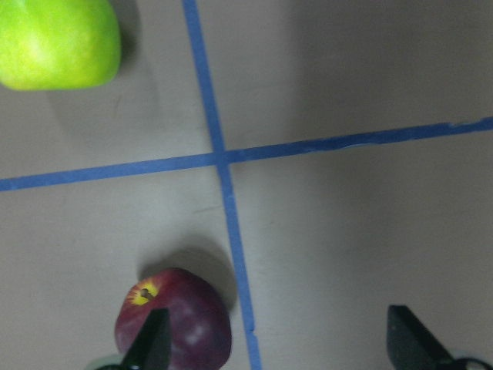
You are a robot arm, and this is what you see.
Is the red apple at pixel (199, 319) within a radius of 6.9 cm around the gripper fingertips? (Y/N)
N.

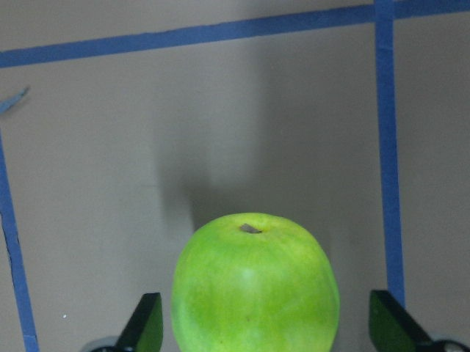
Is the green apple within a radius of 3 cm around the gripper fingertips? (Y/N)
Y.

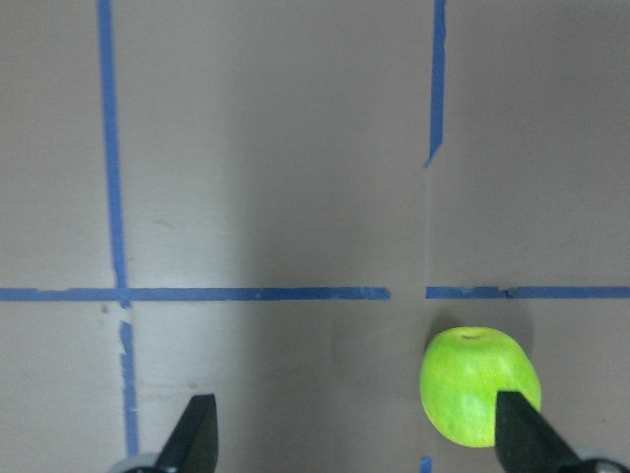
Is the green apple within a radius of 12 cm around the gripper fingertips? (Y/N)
N.

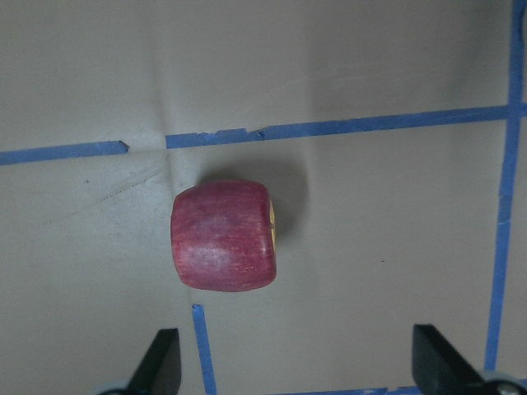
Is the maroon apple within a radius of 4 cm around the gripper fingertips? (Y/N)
N.

